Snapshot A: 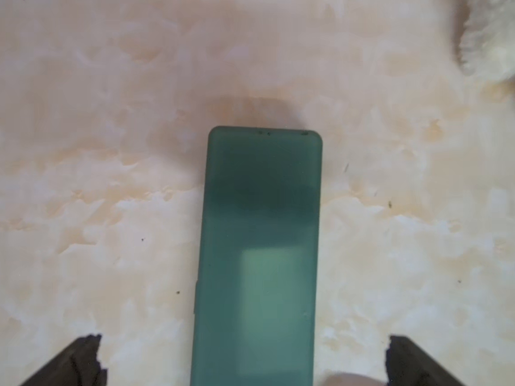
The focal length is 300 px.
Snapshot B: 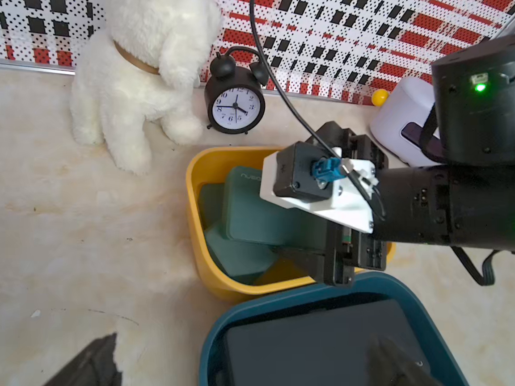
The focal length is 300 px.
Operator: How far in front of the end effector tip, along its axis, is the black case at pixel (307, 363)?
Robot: About 0.098 m.
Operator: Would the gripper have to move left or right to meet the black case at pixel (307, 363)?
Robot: Right.
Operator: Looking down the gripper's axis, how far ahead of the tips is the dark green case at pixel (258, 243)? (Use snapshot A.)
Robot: About 0.079 m.
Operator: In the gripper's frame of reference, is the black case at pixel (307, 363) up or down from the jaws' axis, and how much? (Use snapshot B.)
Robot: Down by 0.151 m.
